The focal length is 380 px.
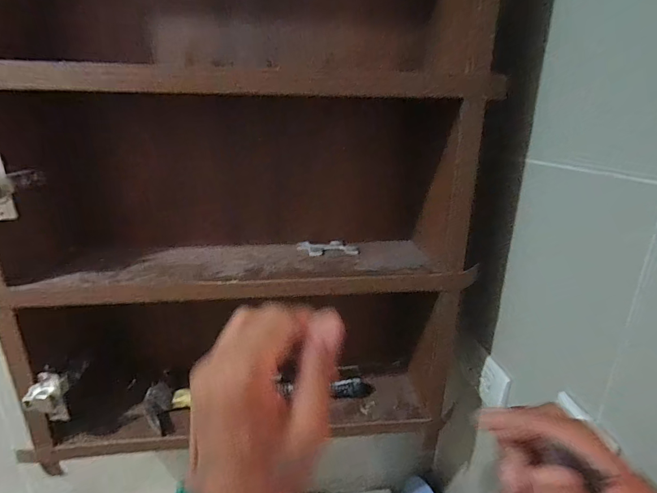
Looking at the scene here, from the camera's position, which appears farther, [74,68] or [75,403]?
[75,403]

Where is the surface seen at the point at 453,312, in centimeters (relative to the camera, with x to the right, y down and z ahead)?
(14.7, 7.8, 44.4)

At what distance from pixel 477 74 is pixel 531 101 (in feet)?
0.331

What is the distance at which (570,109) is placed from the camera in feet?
1.185

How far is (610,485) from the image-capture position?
177mm

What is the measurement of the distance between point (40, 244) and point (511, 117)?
585 mm

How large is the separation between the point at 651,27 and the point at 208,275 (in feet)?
1.469

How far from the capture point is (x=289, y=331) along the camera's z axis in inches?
8.85

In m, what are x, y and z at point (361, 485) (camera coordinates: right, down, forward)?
(0.062, 0.457, 0.715)

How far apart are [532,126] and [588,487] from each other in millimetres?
348

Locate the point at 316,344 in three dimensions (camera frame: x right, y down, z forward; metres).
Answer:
(-0.007, 0.061, 0.234)

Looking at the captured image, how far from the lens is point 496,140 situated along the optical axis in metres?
0.467

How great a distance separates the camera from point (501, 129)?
1.506ft

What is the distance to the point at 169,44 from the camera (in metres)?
0.427

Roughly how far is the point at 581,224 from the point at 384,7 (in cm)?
32.0

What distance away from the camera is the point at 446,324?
17.88 inches

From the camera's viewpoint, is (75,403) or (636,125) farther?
(75,403)

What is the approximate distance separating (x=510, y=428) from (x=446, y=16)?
0.376 metres

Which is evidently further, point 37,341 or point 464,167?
point 37,341

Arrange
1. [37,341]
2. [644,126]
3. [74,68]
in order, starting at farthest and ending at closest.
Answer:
[37,341], [74,68], [644,126]

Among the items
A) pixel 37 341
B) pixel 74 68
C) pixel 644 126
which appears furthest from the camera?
pixel 37 341

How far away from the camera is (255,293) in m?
0.395

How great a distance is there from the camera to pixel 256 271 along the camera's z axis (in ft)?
1.426
